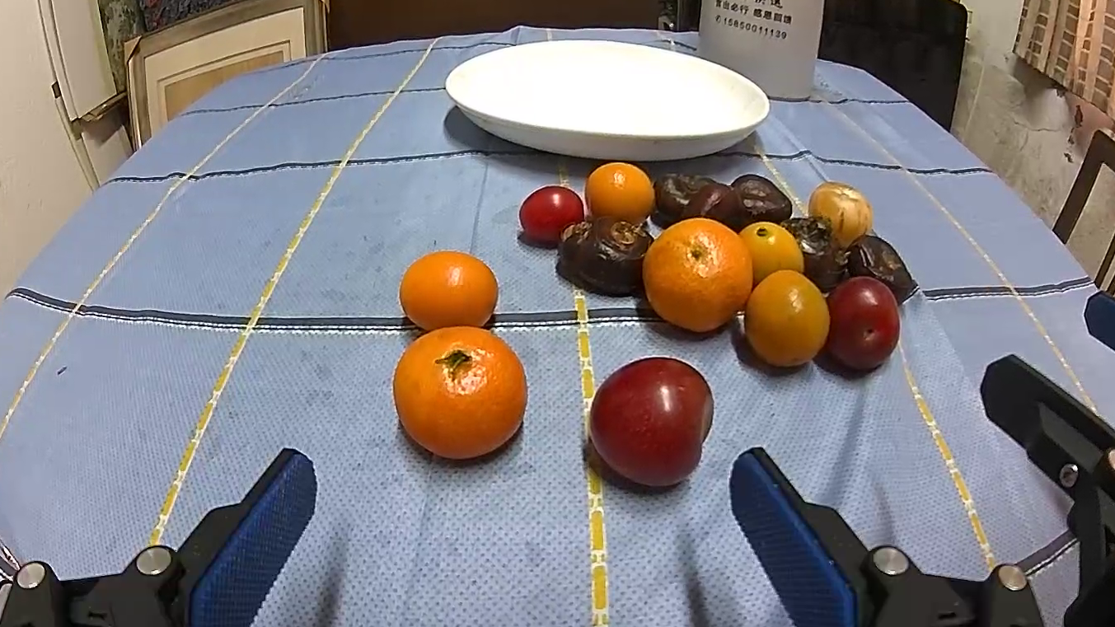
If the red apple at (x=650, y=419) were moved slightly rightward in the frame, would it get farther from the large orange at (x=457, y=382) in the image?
yes
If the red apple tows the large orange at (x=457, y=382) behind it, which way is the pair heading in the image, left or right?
right
